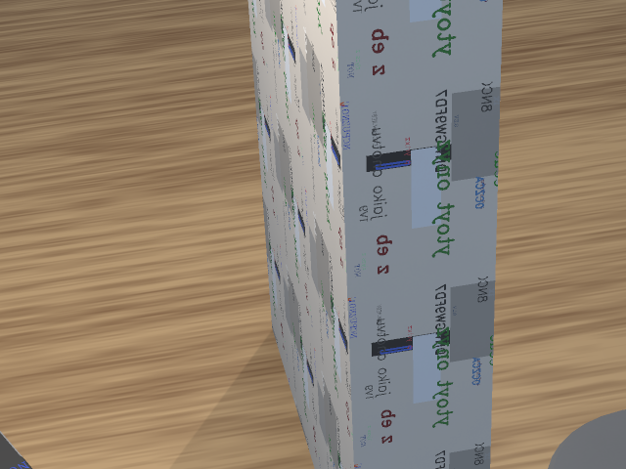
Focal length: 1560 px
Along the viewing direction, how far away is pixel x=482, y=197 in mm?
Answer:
532 mm.
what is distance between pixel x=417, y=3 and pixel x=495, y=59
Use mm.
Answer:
35 mm.
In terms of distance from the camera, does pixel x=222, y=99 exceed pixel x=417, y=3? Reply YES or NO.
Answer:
YES.
